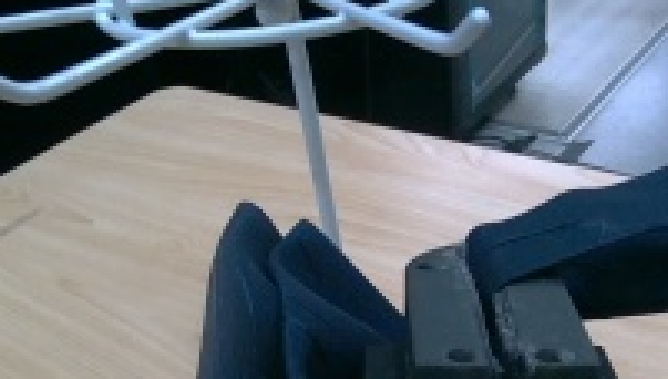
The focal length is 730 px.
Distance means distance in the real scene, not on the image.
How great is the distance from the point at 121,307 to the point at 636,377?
28.7 cm

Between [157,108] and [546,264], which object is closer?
[546,264]

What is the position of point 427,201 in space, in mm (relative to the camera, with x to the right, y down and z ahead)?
(62, 8, 476)

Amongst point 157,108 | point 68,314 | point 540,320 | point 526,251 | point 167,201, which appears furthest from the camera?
point 157,108

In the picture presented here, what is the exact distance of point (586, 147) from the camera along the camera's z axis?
1.78 m

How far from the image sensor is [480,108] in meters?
1.90

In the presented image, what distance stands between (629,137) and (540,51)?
510 mm

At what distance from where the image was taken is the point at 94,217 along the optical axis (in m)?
0.52

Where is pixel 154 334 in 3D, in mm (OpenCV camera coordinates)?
(-98, 80, 405)

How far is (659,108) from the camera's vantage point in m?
1.90

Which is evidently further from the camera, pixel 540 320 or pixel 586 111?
pixel 586 111

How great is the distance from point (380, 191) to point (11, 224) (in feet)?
0.85

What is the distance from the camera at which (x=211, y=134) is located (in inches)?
23.96

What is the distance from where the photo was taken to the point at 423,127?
167.0 cm

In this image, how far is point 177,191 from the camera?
53.5 cm

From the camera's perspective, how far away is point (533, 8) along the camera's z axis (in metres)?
2.07

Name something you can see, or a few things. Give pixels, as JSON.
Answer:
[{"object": "thin hook", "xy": [214, 14]}]

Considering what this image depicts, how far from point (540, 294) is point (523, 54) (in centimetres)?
209.0
